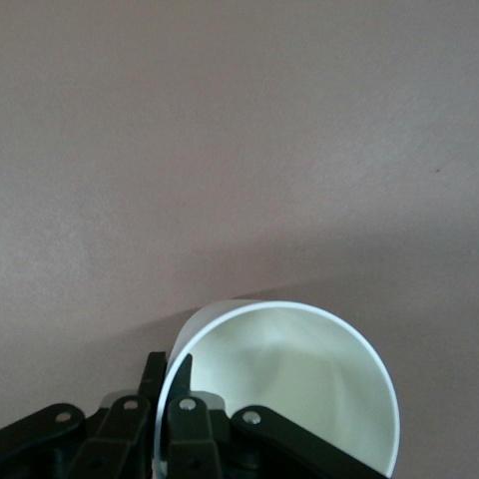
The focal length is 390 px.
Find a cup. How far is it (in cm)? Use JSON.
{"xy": [285, 356], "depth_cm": 18.7}
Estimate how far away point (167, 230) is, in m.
0.215
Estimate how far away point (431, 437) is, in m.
0.212
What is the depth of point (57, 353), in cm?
21.4
